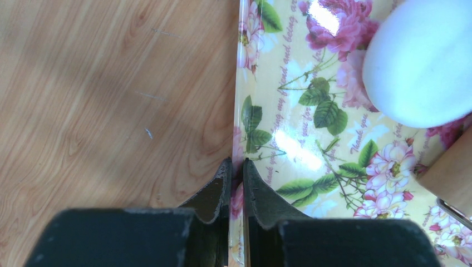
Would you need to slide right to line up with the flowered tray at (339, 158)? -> yep
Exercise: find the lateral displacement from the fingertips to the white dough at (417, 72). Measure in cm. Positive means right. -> 8.4
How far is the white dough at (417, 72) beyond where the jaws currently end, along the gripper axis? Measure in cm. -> 1.3
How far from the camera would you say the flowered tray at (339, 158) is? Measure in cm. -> 15.1
